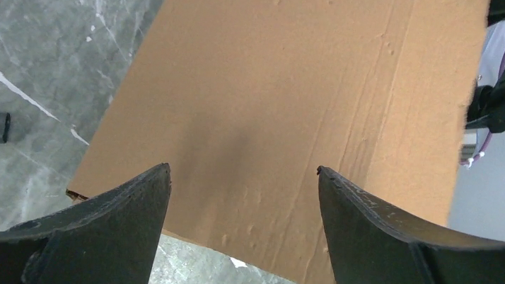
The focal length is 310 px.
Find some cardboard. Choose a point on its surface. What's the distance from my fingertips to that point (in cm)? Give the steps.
Where the fingertips would meet: pixel (243, 171), depth ≈ 14.9 cm
Cardboard: pixel (303, 69), depth ≈ 23.2 cm
Forward = object depth - fingertip depth = 23.2 - 14.9 = 8.3 cm
Right of the fingertips ≈ 4.2 cm
Down from the fingertips ≈ -6.7 cm
Straight-line distance = √(forward² + right² + down²) = √(8.3² + 4.2² + (-6.7)²) = 11.5 cm
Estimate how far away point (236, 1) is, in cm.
23.8
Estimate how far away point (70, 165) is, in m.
0.254
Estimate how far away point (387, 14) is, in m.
0.243
